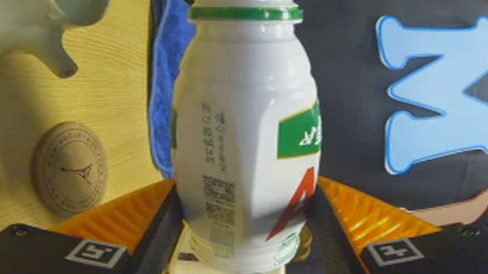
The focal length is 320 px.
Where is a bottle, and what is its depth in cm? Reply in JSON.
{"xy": [247, 131], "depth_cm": 9.8}
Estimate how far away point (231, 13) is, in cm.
9.5
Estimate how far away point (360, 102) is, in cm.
51.3
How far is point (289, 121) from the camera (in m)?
0.10
